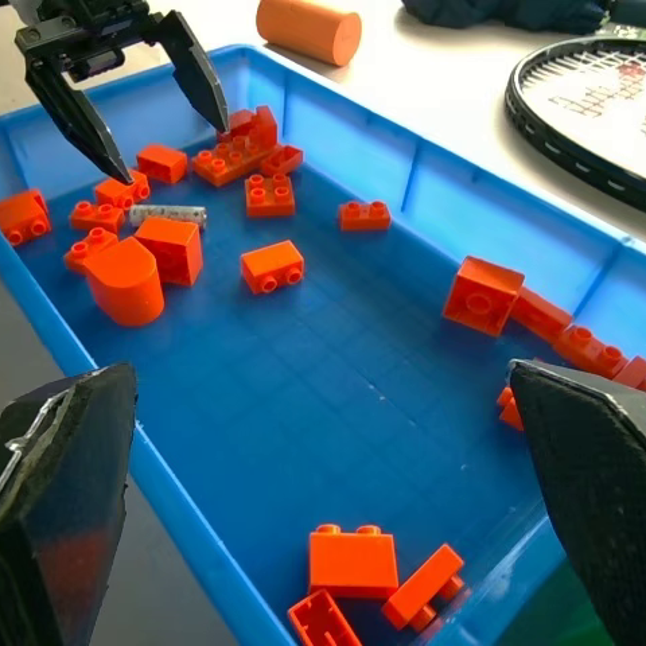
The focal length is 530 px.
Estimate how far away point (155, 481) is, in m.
0.166
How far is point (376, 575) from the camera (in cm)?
18.1
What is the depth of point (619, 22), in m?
0.563
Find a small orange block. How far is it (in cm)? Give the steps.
Pixel: (275, 265)
Opposite edges: (244, 277), (301, 258)
Span in pixels = √((301 − 244)² + (277 − 258)²) = 60 px
Actual span ≈ 3.3 cm
Depth = focal length × actual span ÷ span in pixels = 530 × 3.3 ÷ 60 = 29.1 cm
